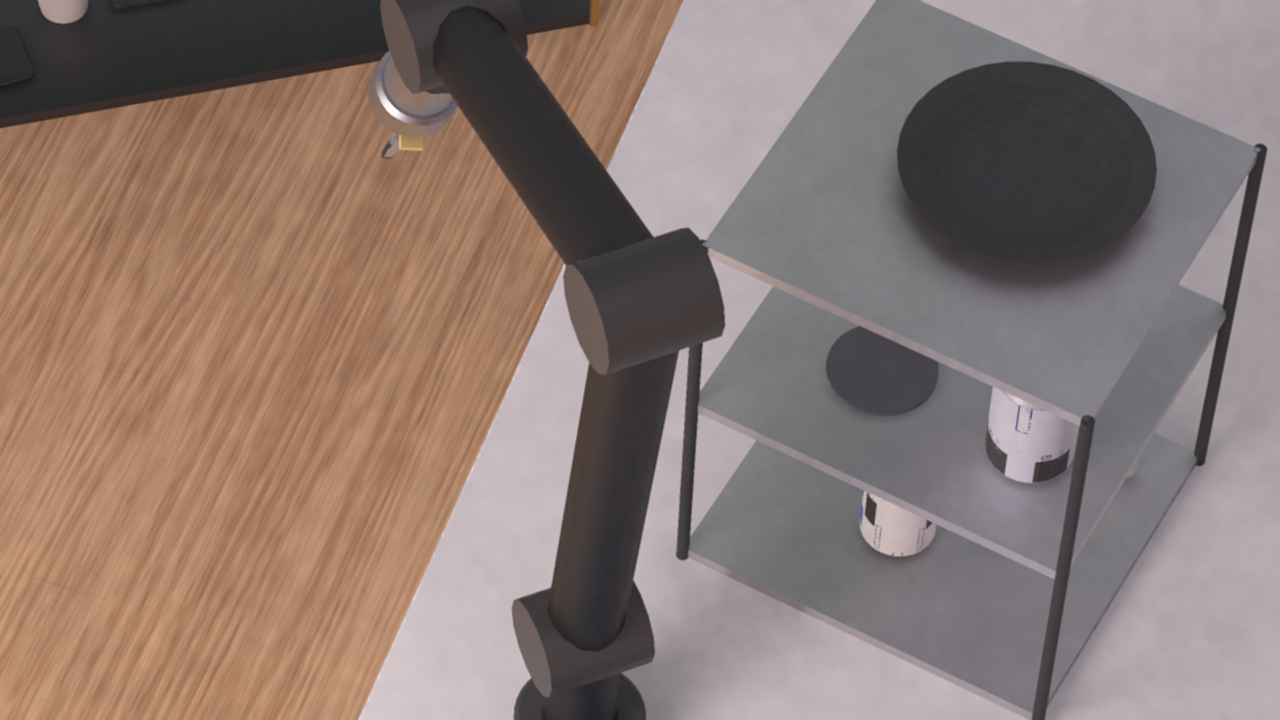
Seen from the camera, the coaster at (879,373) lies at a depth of 4.36 m.
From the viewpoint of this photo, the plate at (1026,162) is 4.23 m away.
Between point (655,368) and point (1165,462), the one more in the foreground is point (655,368).
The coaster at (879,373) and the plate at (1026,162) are 0.24 m apart.
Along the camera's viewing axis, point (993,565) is 4.51 m out.
